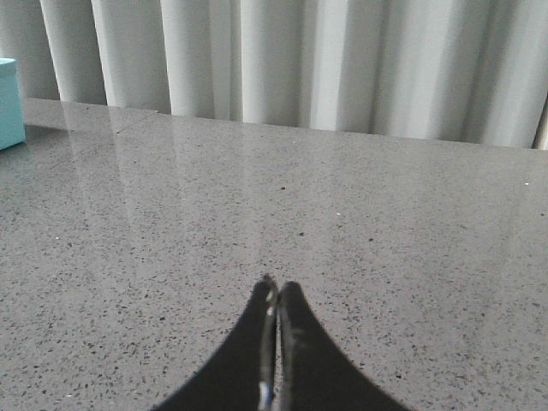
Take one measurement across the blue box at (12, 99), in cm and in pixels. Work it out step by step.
Physical span ~ 10.7 cm
Endpoints: (12, 58), (12, 145)
Apparent span = 145 - 58 = 87 px
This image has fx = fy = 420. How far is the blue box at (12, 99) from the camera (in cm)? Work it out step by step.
Distance from the camera = focal length * physical span / apparent span = 420 * 10.7 / 87 = 51.7 cm
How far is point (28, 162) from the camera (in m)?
0.498
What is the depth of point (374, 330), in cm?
26.8
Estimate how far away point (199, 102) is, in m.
0.669
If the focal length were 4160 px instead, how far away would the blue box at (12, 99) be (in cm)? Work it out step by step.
Distance from the camera = focal length * physical span / apparent span = 4160 * 10.7 / 87 = 511.6 cm
